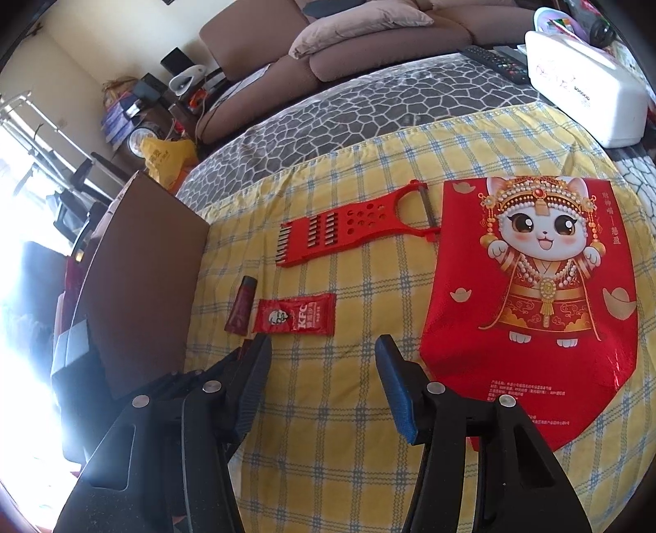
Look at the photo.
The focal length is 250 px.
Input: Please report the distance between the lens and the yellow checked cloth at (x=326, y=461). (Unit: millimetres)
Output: Somewhere near 138 mm.
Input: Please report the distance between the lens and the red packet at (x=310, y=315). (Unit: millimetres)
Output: Somewhere near 195 mm.
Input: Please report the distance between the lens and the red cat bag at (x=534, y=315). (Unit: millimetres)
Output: Somewhere near 105 mm.
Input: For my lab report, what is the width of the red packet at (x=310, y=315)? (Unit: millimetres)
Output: Best guess: 31 mm.
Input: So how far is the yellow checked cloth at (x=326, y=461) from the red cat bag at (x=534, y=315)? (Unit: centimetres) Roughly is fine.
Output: Around 16 cm.
